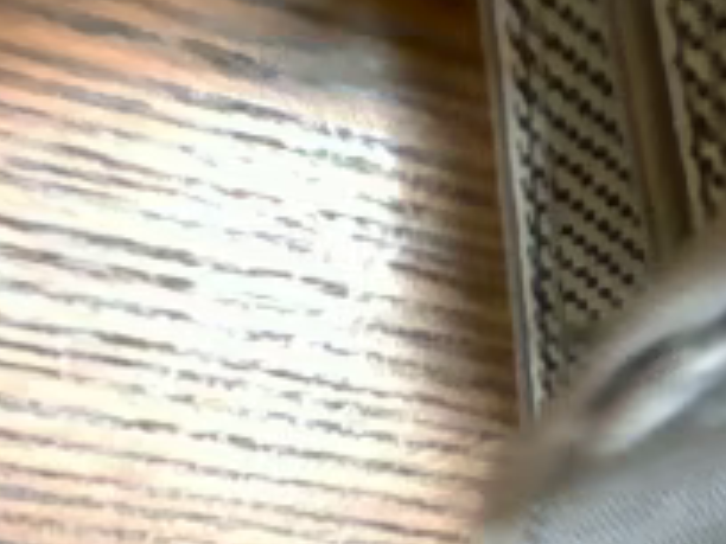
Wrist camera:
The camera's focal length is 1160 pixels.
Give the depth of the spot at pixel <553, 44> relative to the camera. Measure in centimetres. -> Estimated at 7.6 centimetres.
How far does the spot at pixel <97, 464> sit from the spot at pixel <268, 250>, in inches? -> It comes to 1.0 inches.
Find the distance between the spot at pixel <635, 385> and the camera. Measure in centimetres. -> Approximately 9.4 centimetres.
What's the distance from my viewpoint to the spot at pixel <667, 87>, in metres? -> Around 0.078 metres.
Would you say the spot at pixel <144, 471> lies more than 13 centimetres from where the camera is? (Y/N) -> N.
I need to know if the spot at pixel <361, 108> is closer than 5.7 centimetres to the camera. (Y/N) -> N.
